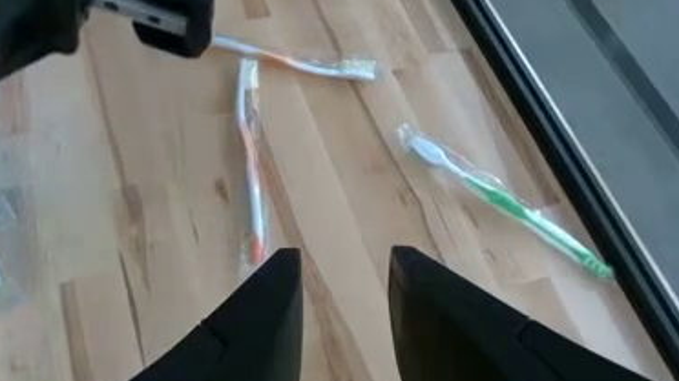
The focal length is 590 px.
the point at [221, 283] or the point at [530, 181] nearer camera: the point at [221, 283]
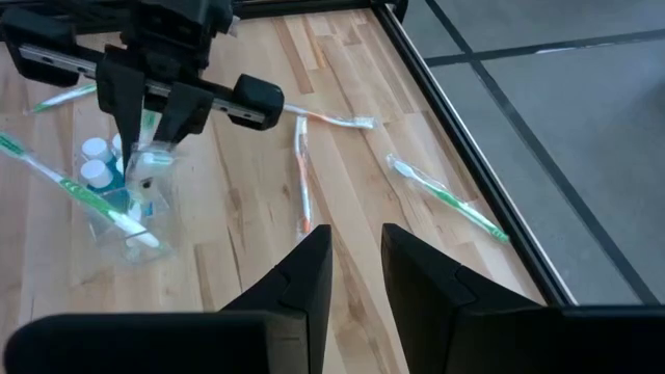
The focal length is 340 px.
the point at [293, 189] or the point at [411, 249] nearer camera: the point at [411, 249]
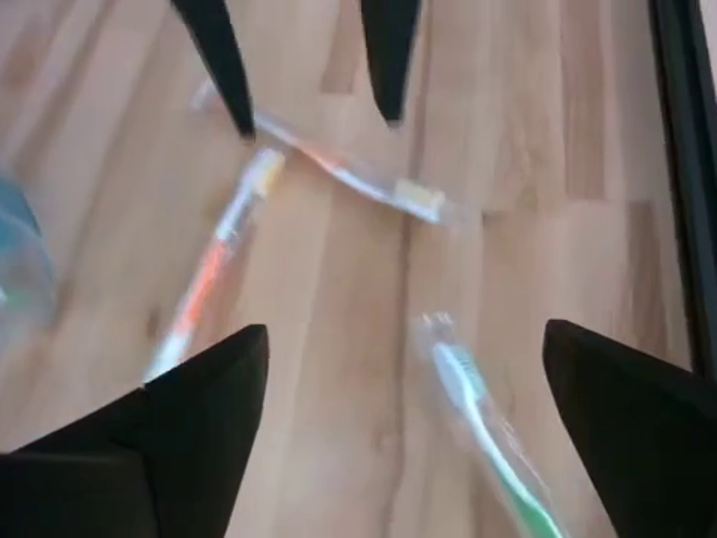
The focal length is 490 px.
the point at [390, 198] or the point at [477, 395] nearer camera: the point at [477, 395]
